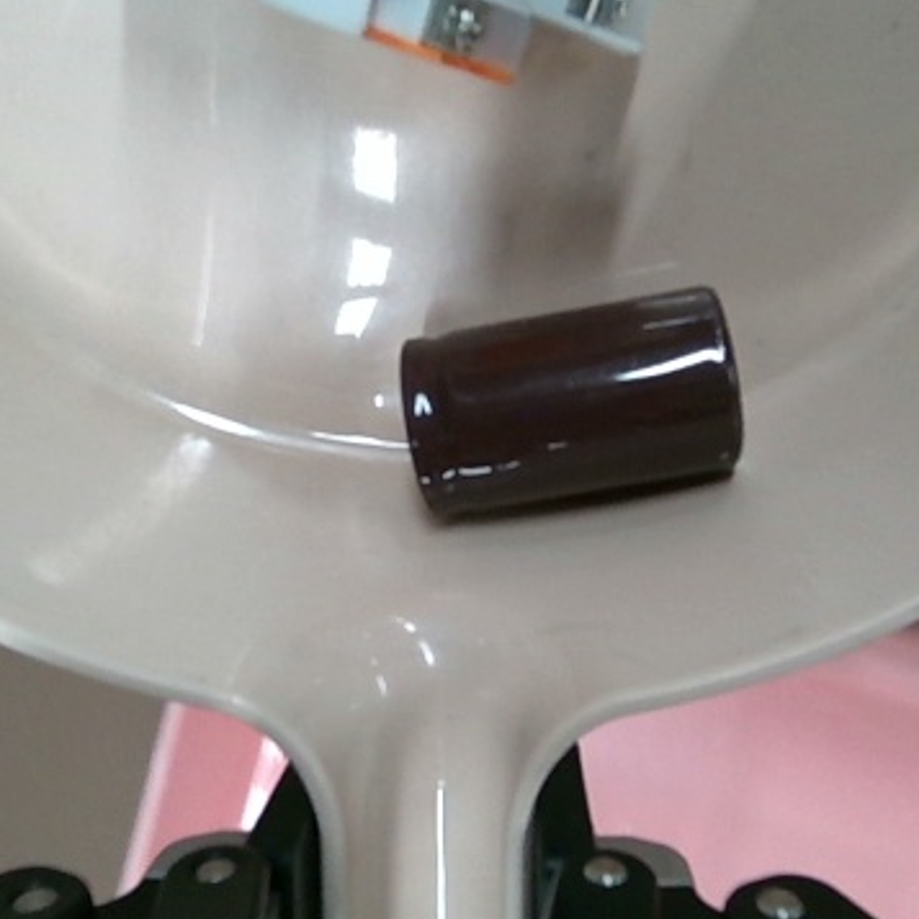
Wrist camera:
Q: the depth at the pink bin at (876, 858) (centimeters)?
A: Somewhere near 38.1 cm.
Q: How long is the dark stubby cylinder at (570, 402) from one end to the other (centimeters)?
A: I'd say 5.5 cm.
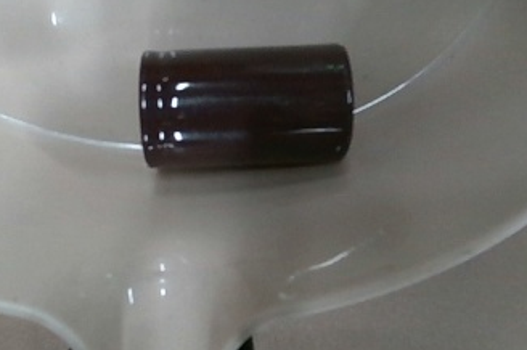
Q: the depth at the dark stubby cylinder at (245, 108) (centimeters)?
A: Somewhere near 16.3 cm.
